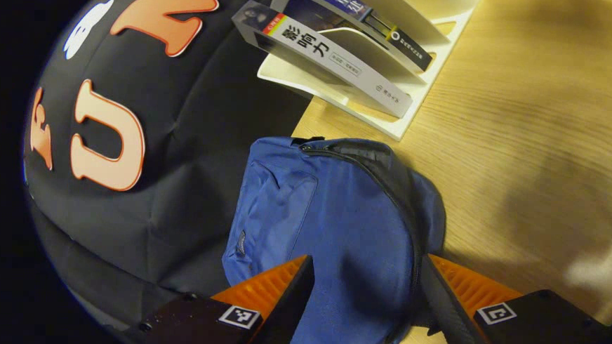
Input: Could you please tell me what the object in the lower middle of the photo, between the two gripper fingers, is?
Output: It is a blue backpack.
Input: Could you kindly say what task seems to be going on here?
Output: The gripper seems to be reaching out to grasp or handle a bag.
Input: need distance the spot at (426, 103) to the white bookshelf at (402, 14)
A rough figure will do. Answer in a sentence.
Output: Going straight from the spot at (426, 103) to the white bookshelf at (402, 14) covers 151 mm.
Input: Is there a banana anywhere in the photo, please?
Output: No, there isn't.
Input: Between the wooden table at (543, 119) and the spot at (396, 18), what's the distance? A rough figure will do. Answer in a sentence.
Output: Taking depth into account, the wooden table at (543, 119) and the spot at (396, 18) are 246 mm apart.
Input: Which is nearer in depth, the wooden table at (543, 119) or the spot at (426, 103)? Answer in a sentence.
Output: Looking at the wooden table at (543, 119) and the spot at (426, 103), the camera sits closer to the wooden table at (543, 119).
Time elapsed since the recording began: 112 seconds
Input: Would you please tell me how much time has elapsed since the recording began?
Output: 112 seconds
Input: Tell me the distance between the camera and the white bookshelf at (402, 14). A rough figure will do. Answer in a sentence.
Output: The white bookshelf at (402, 14) has a depth from the camera of 211 mm.
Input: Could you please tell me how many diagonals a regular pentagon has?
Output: A regular pentagon has five diagonals.
